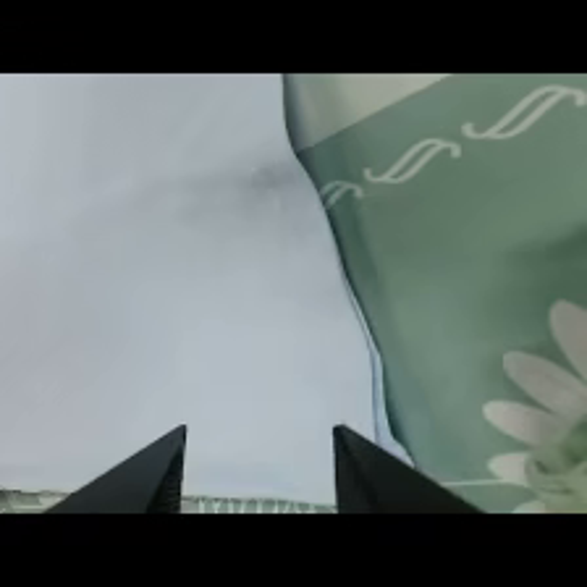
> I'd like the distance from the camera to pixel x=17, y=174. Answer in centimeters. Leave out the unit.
32.2
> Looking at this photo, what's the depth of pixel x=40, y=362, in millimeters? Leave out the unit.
361
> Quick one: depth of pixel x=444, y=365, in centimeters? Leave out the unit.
21.3
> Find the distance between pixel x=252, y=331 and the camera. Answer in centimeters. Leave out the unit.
26.1
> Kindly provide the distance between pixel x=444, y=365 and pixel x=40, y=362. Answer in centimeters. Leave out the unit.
24.6
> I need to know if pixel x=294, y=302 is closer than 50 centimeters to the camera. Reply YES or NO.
YES
